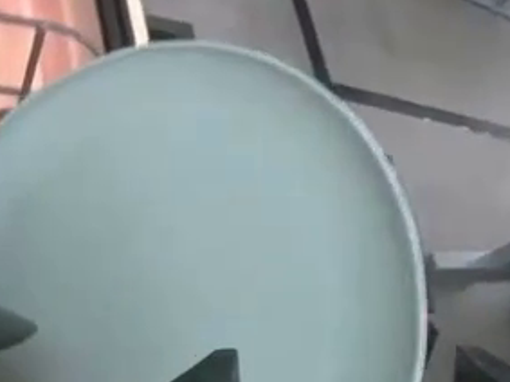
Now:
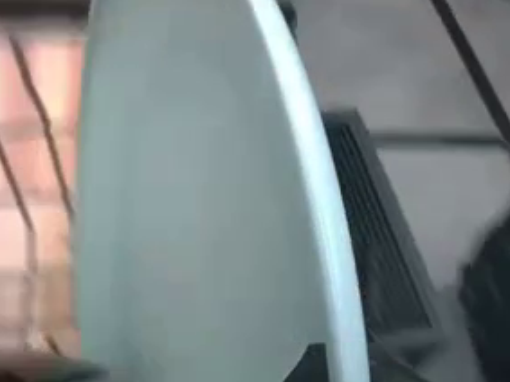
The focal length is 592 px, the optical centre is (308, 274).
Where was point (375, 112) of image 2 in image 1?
[196, 24]
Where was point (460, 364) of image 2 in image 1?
hidden
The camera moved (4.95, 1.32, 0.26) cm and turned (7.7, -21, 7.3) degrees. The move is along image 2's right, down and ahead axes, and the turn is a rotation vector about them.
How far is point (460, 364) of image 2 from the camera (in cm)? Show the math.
In image 1: hidden, so can't triangulate
Depth: about 142.5 cm
